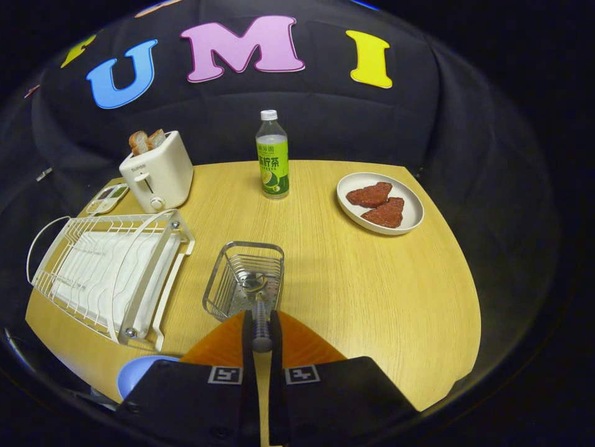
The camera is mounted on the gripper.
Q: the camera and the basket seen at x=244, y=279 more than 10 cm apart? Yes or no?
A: yes
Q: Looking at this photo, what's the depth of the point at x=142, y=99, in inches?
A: Maybe 15.3 in.
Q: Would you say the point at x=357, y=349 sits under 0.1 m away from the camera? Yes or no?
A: no
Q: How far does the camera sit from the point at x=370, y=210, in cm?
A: 40.1 cm or so.
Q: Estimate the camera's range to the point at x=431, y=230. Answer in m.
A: Around 0.357 m.
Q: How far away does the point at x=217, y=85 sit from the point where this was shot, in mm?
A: The camera is 434 mm from the point at x=217, y=85.
